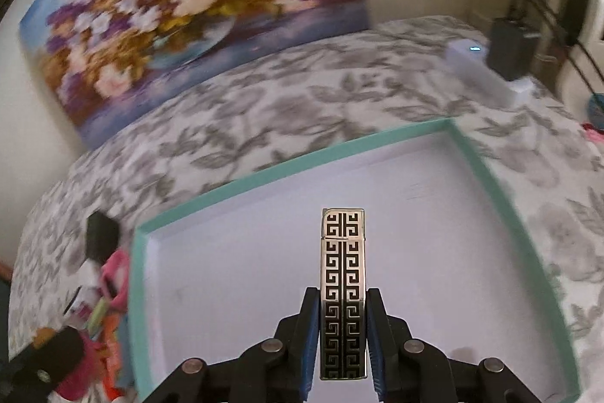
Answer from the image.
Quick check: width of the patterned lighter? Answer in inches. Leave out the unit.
0.8
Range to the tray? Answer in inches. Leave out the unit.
7.7
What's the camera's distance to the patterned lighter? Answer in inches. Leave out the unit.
4.7
